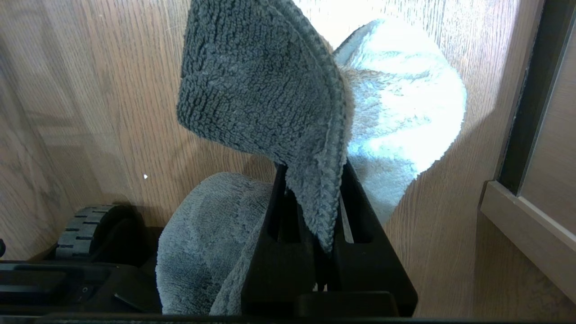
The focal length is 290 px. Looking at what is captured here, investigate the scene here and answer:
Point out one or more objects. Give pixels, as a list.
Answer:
- cloth [265,90]

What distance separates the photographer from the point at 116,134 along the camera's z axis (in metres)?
0.498

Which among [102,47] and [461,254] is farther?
[461,254]

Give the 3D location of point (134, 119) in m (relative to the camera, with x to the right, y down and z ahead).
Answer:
(-0.258, -0.075, 0.485)

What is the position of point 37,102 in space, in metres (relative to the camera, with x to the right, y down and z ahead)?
(-0.420, -0.102, 0.481)

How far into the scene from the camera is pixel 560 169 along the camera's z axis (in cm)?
38.4

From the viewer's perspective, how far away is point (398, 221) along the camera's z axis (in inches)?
21.34

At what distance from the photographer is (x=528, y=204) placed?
43.5 centimetres

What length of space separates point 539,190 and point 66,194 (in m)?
0.810

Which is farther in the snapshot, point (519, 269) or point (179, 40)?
point (519, 269)

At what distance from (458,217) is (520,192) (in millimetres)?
111

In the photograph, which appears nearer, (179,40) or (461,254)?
(179,40)

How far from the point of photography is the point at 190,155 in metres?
0.506

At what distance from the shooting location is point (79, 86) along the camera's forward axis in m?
0.466

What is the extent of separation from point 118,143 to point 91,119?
5.5cm

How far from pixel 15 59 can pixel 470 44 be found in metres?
0.693

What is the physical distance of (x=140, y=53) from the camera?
1.442 feet

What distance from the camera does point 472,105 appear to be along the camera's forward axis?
0.446 metres
